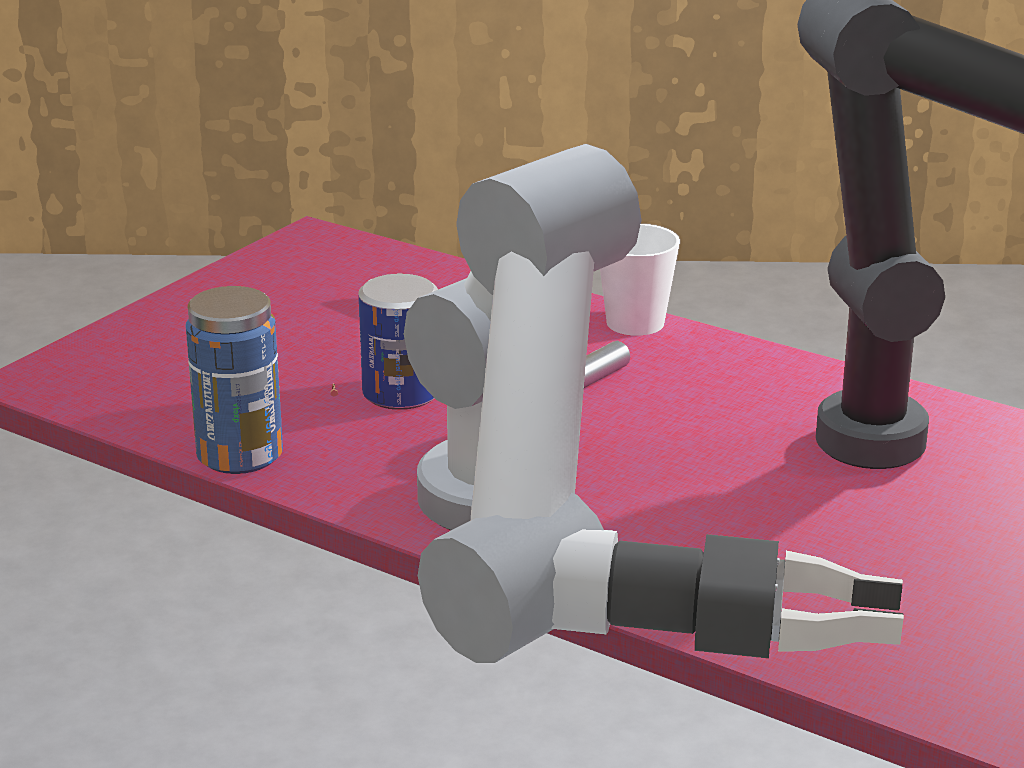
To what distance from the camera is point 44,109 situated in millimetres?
4192

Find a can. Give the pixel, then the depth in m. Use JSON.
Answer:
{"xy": [387, 341], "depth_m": 1.822}

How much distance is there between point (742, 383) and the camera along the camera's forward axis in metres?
1.905

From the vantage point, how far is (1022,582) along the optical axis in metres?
1.592

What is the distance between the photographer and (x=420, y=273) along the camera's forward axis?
7.014 ft

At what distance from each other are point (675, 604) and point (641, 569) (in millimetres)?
34

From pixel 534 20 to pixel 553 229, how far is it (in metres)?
2.671

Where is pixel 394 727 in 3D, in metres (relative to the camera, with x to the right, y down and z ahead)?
(-0.168, 0.490, 2.825)

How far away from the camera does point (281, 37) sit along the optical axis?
4105 mm

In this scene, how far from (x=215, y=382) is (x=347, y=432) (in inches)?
6.35

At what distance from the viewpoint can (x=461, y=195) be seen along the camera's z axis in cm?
425.2

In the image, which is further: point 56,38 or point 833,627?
point 56,38

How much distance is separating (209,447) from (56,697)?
128.4 cm

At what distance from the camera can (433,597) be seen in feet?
4.721

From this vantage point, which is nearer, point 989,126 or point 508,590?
point 508,590

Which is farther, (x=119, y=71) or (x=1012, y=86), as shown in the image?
(x=119, y=71)

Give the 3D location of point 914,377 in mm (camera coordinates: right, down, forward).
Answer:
(773, -12, 3807)

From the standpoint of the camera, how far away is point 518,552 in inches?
54.95
